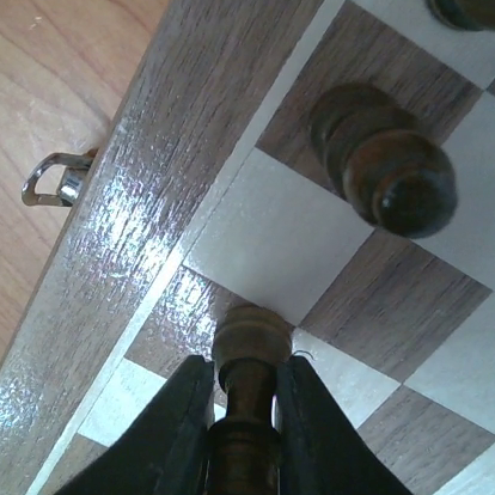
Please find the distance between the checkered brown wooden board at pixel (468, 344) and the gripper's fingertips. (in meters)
0.050m
